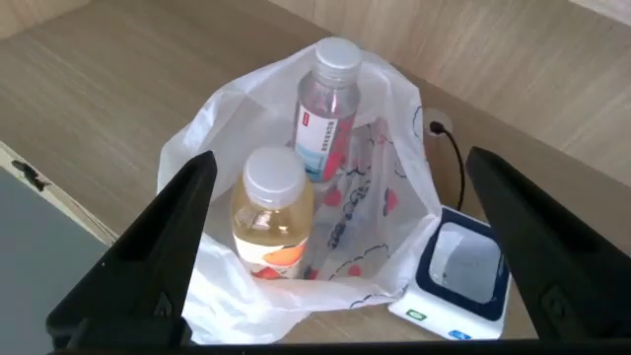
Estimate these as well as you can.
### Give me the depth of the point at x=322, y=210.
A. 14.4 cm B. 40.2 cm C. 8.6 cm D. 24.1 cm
B

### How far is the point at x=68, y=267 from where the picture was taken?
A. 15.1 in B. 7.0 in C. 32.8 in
C

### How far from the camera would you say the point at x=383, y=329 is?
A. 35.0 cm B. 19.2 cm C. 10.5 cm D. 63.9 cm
A

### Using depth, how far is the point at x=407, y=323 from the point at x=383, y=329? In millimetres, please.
31 mm

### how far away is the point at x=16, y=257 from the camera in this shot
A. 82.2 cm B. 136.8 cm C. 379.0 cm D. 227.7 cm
A

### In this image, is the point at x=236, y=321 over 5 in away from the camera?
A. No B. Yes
B

